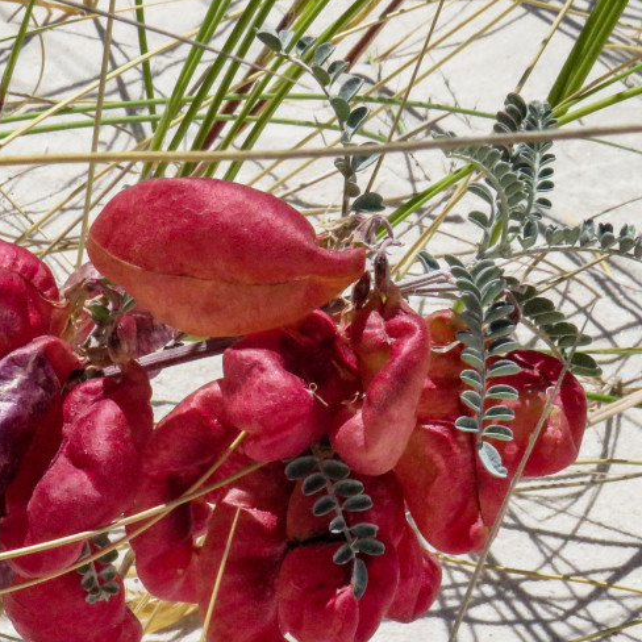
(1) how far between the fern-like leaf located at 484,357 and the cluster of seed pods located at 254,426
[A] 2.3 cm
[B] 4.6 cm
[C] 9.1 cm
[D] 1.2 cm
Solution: B
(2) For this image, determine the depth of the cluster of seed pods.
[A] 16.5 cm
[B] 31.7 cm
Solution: B
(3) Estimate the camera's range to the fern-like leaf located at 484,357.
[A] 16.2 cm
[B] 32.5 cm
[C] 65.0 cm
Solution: B
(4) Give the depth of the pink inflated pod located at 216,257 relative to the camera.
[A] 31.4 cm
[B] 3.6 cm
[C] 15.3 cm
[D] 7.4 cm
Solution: A
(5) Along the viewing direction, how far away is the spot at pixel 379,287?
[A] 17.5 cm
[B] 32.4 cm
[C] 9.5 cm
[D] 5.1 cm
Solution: B
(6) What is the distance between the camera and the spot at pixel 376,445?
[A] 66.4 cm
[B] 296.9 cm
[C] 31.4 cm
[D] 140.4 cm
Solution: C
